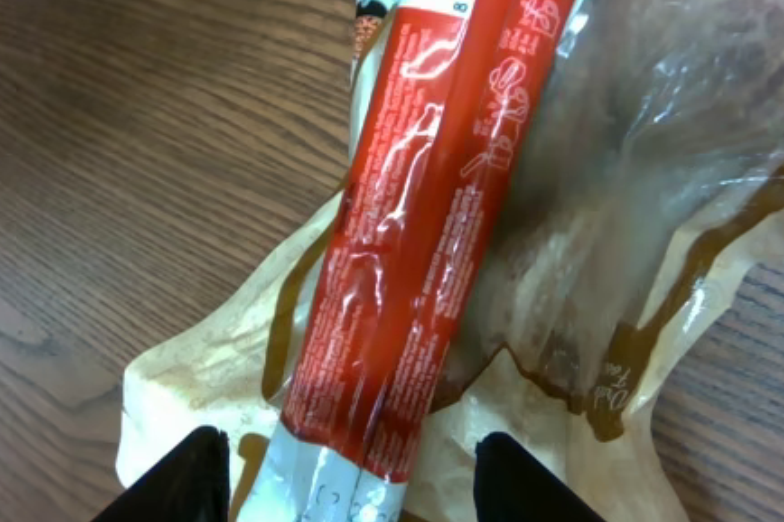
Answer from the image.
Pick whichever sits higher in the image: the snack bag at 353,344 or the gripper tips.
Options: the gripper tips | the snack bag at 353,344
the snack bag at 353,344
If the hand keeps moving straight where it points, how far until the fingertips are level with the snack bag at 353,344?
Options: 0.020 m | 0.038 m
0.020 m
